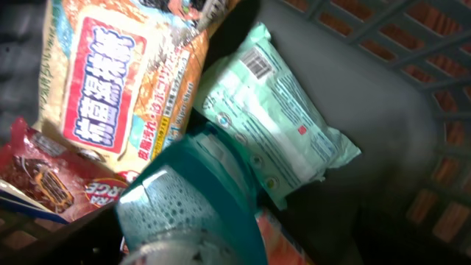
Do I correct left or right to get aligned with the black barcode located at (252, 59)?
Pretty sure it's right.

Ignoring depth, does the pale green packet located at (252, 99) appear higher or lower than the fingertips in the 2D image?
The pale green packet located at (252, 99) is higher in the 2D image.

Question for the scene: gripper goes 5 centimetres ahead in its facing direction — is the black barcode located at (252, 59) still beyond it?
yes

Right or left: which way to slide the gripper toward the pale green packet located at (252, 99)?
I'm going with right.

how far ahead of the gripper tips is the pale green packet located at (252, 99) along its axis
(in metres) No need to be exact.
0.10 metres in the pointing direction.

